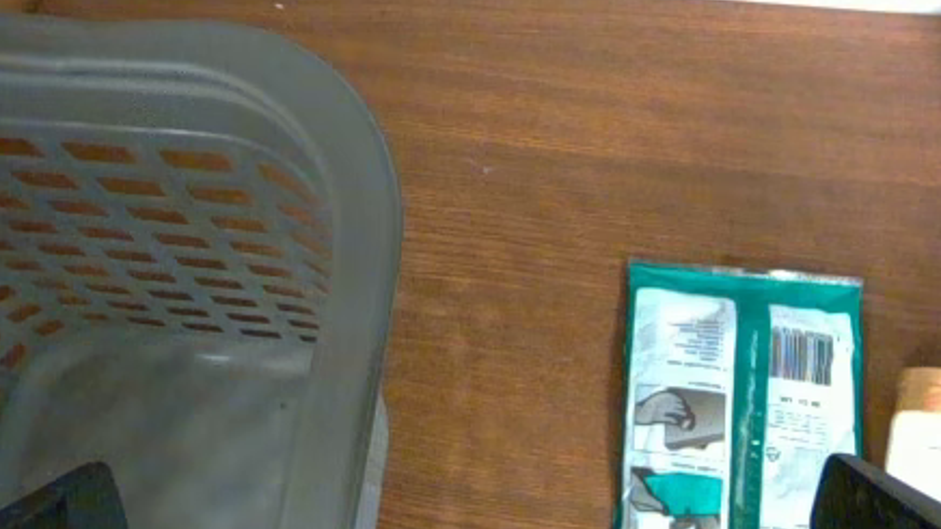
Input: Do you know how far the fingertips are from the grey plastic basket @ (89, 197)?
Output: 9.1in.
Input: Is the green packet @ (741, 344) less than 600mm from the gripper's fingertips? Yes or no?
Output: Yes.
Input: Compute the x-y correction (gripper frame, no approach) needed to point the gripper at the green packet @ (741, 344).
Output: Right 6.4in, down 6.4in.
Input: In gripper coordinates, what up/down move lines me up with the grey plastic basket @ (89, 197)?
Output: Down 1.0in.
